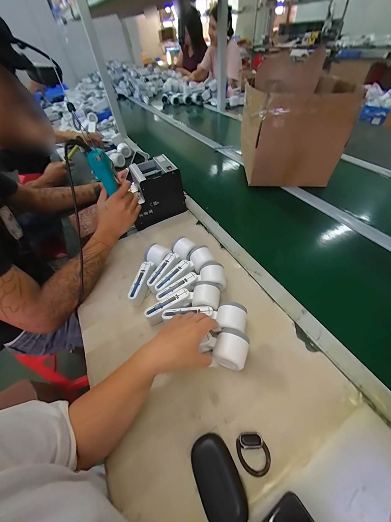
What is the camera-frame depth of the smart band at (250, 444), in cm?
29.4
